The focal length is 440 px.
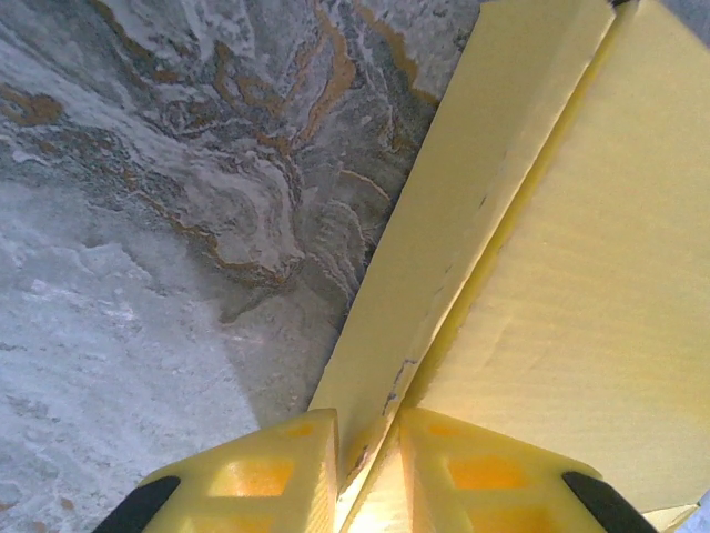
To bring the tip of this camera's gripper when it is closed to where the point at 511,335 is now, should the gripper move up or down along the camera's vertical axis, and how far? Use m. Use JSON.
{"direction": "up", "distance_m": 0.021}

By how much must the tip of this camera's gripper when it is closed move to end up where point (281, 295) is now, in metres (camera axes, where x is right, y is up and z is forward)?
(-0.020, 0.028, 0.008)

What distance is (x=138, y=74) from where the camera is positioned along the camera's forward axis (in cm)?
7.0

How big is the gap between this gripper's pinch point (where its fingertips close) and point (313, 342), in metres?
0.03

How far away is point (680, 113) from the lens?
0.261 feet

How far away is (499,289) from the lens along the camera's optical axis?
0.08 meters

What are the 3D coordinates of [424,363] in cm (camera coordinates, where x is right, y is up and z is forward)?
(1.2, -1.9, 8.5)

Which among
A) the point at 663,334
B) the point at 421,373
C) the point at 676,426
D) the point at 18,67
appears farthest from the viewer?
the point at 676,426

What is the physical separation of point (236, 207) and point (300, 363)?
1.82 inches

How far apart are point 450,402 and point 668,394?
9.5cm

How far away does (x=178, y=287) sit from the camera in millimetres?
90

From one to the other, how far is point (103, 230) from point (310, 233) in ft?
0.13

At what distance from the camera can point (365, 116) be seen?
8.8 centimetres

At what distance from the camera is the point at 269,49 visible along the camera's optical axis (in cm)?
7.5

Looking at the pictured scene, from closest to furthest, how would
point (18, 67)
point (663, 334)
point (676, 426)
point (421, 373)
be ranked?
point (18, 67), point (421, 373), point (663, 334), point (676, 426)

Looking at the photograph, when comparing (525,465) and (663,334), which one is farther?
(663,334)

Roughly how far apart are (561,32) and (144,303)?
90mm

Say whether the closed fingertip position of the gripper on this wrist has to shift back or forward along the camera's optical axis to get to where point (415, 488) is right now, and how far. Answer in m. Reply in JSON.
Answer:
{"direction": "back", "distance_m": 0.024}

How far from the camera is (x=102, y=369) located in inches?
3.63

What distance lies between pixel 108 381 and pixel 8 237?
0.120 ft

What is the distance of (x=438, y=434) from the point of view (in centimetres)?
7.6

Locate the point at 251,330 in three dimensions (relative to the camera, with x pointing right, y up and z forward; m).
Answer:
(-0.026, -0.015, 0.102)

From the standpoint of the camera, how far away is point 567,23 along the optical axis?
6.7cm

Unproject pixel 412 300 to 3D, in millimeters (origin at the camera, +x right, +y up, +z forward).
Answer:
(10, -6, 86)

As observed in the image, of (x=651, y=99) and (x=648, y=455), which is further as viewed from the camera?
(x=648, y=455)

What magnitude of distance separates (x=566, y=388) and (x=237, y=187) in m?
0.09

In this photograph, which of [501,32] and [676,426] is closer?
[501,32]
